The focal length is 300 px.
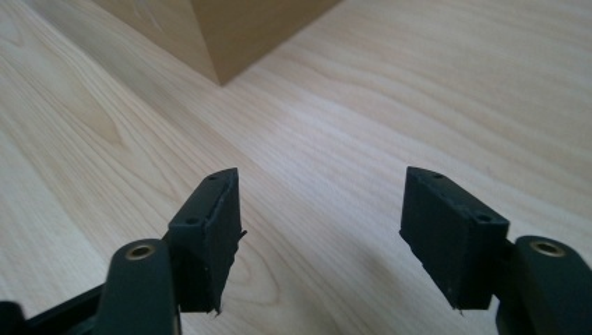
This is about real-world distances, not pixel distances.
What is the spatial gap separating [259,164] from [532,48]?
17.7cm

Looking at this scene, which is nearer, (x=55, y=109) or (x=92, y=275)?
(x=92, y=275)

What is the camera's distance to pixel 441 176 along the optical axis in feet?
0.289

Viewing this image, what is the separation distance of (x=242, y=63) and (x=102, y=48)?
0.109 meters

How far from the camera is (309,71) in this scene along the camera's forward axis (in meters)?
0.182

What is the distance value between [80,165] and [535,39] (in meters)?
0.271

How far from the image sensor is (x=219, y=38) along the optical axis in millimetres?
160

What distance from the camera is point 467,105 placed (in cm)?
16.0

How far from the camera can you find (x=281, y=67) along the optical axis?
18.6cm

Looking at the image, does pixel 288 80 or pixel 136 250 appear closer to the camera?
pixel 136 250

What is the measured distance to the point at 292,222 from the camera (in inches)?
5.18

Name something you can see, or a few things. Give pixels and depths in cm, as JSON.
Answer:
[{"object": "box", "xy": [217, 42], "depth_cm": 16.0}]

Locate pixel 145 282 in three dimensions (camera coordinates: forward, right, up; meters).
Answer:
(0.055, -0.027, -0.021)

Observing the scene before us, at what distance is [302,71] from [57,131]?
0.144 m

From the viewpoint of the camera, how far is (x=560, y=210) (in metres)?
0.126

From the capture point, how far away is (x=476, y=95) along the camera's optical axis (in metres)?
0.163

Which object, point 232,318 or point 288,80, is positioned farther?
point 288,80

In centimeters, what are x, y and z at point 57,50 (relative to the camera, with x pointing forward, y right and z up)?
(21.3, -16.8, 8.3)
